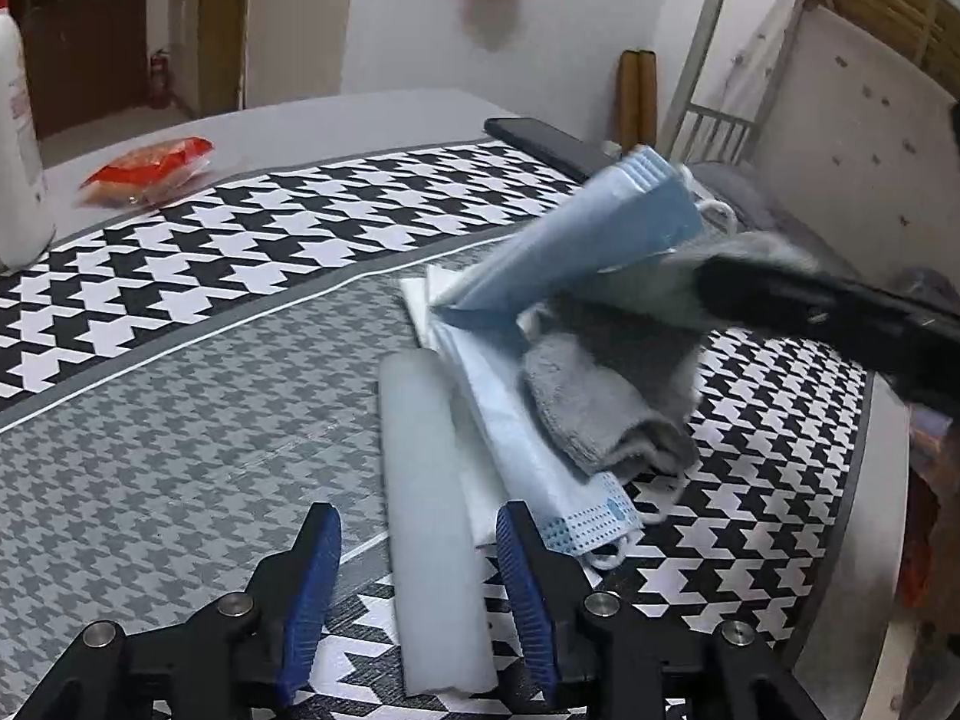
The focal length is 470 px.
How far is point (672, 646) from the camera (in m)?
0.066
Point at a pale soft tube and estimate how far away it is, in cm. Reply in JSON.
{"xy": [436, 567], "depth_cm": 12.3}
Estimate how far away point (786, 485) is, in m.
0.163
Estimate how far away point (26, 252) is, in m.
0.186
